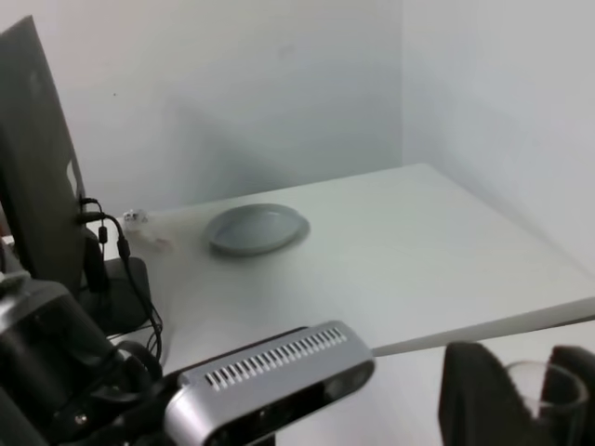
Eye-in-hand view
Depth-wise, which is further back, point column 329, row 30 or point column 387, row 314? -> Point column 329, row 30
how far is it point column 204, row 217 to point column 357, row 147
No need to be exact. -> 37 cm
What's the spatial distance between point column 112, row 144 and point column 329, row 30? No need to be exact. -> 44 cm
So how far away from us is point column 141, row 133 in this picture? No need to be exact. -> 102 cm
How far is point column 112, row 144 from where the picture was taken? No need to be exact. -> 102 cm
